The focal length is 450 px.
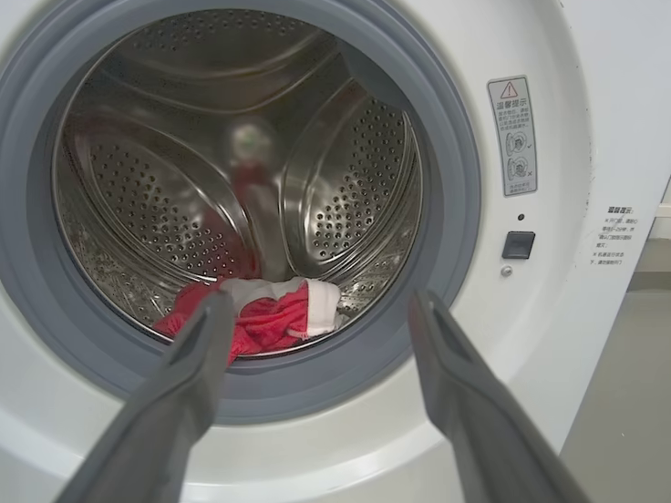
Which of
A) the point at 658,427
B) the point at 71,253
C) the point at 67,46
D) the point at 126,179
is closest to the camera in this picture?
the point at 67,46

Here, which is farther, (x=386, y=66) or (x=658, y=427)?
(x=658, y=427)

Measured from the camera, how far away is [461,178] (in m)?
0.309

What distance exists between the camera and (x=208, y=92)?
582 millimetres

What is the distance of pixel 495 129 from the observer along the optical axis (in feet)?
0.994

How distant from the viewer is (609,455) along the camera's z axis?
77.3 centimetres

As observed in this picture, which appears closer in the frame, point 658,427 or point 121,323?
point 121,323

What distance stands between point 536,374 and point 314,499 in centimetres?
22.5

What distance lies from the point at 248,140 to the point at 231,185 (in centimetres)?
7.2

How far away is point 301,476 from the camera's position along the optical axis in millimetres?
399

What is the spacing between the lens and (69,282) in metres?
0.341

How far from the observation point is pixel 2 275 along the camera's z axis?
0.284 meters

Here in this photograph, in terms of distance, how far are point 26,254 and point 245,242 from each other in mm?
415

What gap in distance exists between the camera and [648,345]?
112.2 centimetres

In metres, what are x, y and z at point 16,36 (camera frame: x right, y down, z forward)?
(-0.175, -0.119, 0.236)

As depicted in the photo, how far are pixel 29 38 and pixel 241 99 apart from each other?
0.359 meters

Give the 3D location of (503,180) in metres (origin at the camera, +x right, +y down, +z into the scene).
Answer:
(0.119, -0.049, 0.319)

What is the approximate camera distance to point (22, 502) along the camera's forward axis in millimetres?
341

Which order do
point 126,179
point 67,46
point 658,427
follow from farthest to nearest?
1. point 658,427
2. point 126,179
3. point 67,46

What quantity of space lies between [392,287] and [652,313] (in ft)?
4.085

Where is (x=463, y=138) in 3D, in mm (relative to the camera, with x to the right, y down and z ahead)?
(85, -74, 300)

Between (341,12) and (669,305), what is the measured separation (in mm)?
1491

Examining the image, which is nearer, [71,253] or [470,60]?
[470,60]
